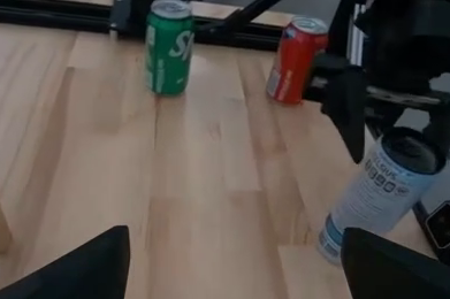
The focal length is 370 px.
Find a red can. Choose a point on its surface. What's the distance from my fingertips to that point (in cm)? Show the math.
Where the fingertips would meet: at (245, 248), depth ≈ 11.0 cm
Red can: at (297, 58), depth ≈ 53.7 cm
Forward = object depth - fingertip depth = 53.7 - 11.0 = 42.7 cm
Right of the fingertips ≈ 11.5 cm
Down from the fingertips ≈ -20.0 cm
Straight-line distance = sqrt(forward^2 + right^2 + down^2) = sqrt(42.7^2 + 11.5^2 + (-20.0)^2) = 48.5 cm
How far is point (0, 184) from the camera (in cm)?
41.0
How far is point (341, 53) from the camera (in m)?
0.70
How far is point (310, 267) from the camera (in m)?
0.40
